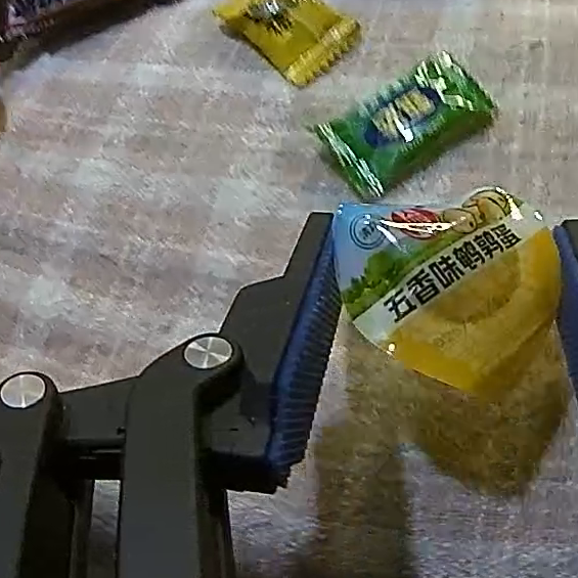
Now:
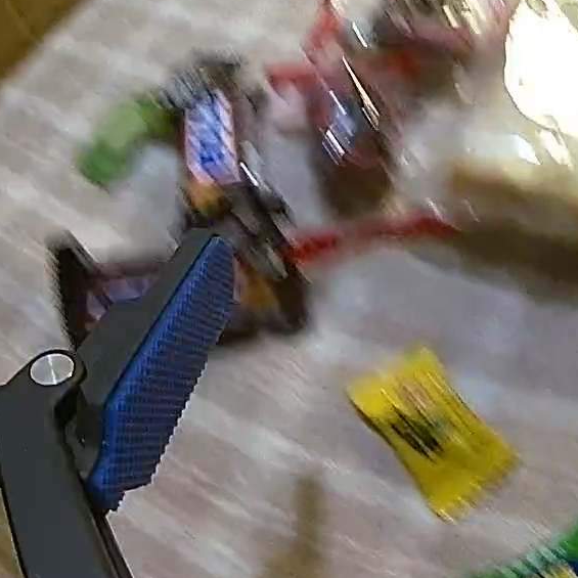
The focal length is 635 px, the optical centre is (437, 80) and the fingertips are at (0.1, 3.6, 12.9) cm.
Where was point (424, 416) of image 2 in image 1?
[274, 3]
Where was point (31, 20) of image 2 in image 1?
out of view
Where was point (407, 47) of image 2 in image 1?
out of view
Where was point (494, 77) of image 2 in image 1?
out of view
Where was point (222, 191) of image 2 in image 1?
out of view
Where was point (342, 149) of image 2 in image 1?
out of view
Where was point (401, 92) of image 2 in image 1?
out of view
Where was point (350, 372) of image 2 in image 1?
[215, 6]
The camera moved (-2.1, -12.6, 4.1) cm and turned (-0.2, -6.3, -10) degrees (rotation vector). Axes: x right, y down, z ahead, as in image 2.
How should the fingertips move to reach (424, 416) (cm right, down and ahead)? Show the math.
Match in image 1: (274, 3)
Lens distortion: too large to triangulate
Estimated depth ≈ 16.5 cm
Right of the camera ≈ -0.4 cm
Down from the camera ≈ 9.7 cm
From the fingertips = (right, down, depth) - fingertips = (-0.4, 9.7, 16.5) - (0.1, 3.6, 12.9) = (-0.5, 6.1, 3.6) cm
Between the fingers? no
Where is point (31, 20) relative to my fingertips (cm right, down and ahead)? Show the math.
Match in image 1: out of view, so can't triangulate
Estimated depth ≈ 27.7 cm
Right of the camera ≈ -20.9 cm
Down from the camera ≈ -3.1 cm
From the fingertips = (right, down, depth) - fingertips = (-20.9, -3.1, 27.7) - (0.1, 3.6, 12.9) = (-21.0, -6.7, 14.8) cm
Between the fingers? no
